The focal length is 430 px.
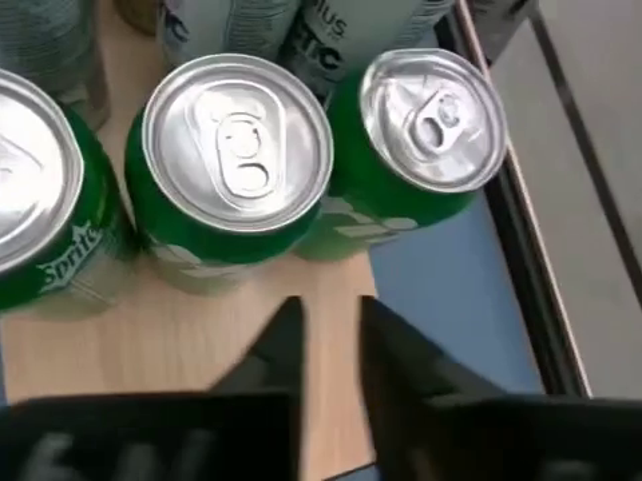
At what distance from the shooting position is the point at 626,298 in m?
1.480

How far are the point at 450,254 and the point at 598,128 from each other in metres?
1.684

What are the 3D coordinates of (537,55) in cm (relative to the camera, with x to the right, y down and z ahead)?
(80.1, -68.9, 166.2)

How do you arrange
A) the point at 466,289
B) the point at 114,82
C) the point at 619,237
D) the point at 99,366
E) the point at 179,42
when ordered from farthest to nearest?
the point at 619,237 > the point at 466,289 > the point at 114,82 > the point at 99,366 > the point at 179,42

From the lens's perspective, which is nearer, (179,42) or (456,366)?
(456,366)

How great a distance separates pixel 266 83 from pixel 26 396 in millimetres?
173

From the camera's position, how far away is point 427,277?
315 mm

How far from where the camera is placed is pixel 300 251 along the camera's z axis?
8.86 inches

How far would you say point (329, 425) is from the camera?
223 mm

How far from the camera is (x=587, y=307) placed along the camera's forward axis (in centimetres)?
141.4

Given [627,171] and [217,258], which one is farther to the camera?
[627,171]

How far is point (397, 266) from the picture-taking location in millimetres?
309

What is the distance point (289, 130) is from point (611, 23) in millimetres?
2286

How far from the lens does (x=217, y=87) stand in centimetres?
12.3

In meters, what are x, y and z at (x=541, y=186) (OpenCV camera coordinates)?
(0.732, -0.180, 1.494)

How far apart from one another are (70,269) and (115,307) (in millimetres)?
102

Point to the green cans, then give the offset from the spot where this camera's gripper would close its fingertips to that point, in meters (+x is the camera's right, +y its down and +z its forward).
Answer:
(238,159), offset (-0.026, -0.041, 0.009)

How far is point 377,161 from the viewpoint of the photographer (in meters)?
0.137
